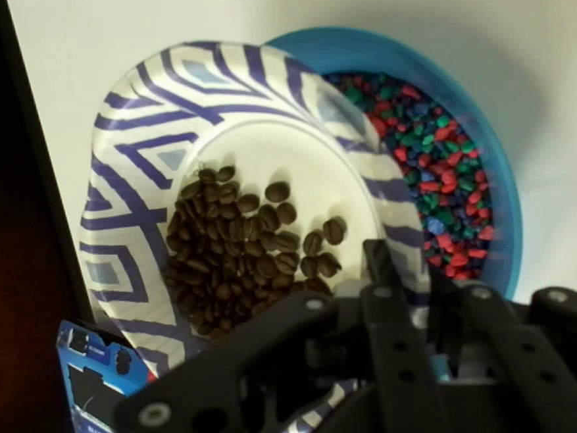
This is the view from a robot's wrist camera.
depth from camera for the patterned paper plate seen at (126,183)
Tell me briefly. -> The patterned paper plate seen at (126,183) sits 20.8 centimetres from the camera.
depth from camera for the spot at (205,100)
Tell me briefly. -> The spot at (205,100) sits 18.5 centimetres from the camera.
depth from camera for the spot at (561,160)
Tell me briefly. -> The spot at (561,160) sits 22.4 centimetres from the camera.
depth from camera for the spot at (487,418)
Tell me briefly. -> The spot at (487,418) sits 8.6 centimetres from the camera.
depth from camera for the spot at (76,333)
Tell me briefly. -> The spot at (76,333) sits 45.5 centimetres from the camera.
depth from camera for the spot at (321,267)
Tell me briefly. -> The spot at (321,267) sits 19.4 centimetres from the camera.
